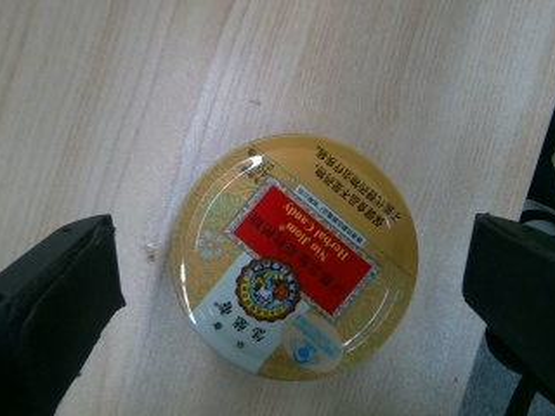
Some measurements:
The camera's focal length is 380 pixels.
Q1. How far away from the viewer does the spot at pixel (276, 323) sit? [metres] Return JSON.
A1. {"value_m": 0.104}

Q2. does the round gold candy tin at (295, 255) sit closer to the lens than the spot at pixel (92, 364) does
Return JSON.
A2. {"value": true}

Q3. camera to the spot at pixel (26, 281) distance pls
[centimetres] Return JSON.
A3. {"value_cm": 5.8}

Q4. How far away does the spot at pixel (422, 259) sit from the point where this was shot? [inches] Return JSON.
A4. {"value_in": 5.2}

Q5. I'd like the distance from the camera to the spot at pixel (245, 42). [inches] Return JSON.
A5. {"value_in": 5.1}

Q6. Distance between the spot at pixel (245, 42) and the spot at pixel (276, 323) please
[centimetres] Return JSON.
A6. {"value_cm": 9.3}

